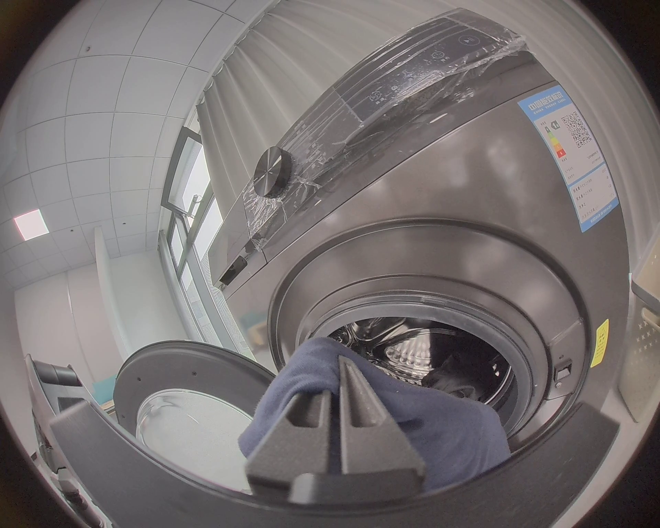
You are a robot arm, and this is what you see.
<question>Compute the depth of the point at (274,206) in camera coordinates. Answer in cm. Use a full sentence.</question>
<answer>The point at (274,206) has a depth from the camera of 19.7 cm.</answer>
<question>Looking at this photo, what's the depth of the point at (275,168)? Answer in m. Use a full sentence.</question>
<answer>The point at (275,168) has a depth from the camera of 0.175 m.</answer>
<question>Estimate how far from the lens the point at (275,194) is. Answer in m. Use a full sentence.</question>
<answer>Looking through the camera, the point at (275,194) is about 0.187 m away.</answer>
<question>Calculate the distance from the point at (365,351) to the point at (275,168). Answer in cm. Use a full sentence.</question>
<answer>The vector from the point at (365,351) to the point at (275,168) has a length of 56.0 cm.</answer>
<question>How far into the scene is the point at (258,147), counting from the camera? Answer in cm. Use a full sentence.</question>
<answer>The point at (258,147) lies at roughly 84.5 cm from the camera.</answer>
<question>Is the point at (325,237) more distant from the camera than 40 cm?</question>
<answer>Nope.</answer>
